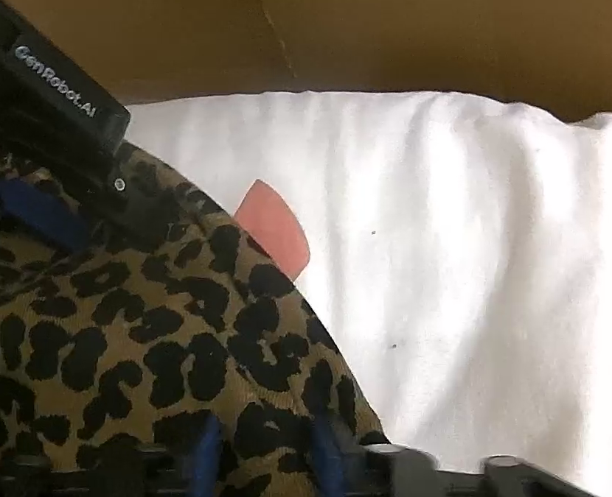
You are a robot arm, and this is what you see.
Does point 543,333 fall at a range of less than 8 centimeters from the camera?
no

distance camera point 116,60
36.2 centimeters

Estimate the distance between the camera and point 47,3.
34.7 centimeters

Is the camera more than 9 centimeters away from point 353,228?
yes

In the actual world, point 47,3 is how far from point 543,333?
38.8 centimeters

Depth estimate for point 362,168, please.
23.2 centimeters

Give me the direct distance from point 290,212 to point 116,60.
22.4 centimeters

When you look at this picture and think about how far things are from the camera, which would you say is nearer, point 290,212 or point 594,478?
point 594,478

